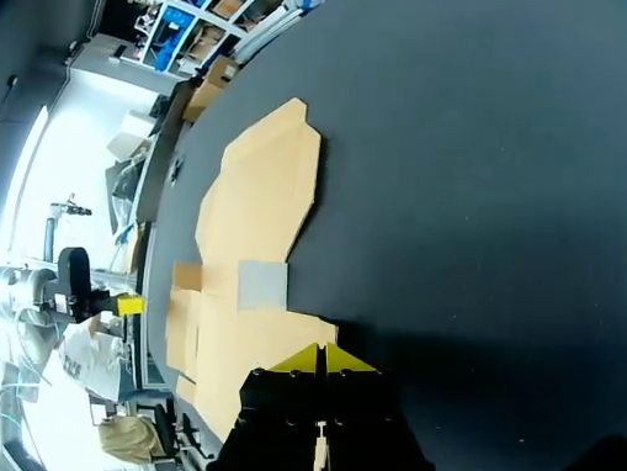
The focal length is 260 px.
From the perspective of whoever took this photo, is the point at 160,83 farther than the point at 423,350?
Yes

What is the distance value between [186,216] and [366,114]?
0.413 metres

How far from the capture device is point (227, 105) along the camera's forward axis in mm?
468

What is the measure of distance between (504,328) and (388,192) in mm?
103

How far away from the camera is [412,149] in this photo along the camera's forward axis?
149 mm

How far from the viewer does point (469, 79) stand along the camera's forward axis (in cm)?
12.4

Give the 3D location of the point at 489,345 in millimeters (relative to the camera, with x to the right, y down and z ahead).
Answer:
(82, 51, 93)

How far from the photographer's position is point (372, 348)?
0.138m

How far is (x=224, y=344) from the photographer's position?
260mm

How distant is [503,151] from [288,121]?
0.215m

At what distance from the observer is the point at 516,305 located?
8.9cm

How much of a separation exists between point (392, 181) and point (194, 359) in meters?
0.349

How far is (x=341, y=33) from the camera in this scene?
0.241 m

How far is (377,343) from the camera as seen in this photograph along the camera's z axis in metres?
0.137

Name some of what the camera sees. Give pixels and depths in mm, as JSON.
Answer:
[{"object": "cardboard", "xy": [255, 202], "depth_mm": 269}]

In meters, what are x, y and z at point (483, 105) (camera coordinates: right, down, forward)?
(0.101, -0.079, 0.116)

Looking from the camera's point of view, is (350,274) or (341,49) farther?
(341,49)

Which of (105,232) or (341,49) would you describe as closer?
(341,49)
